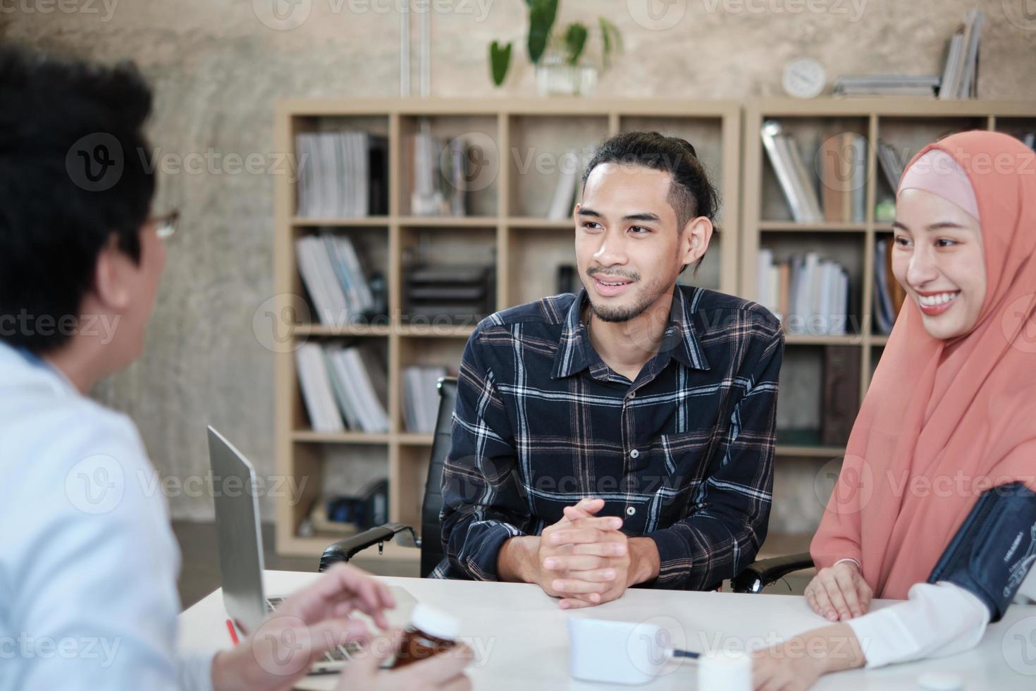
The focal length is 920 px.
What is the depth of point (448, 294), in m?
3.77
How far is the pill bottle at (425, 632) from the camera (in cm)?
114.8
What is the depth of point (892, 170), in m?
3.62
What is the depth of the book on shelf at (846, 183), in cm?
363.7
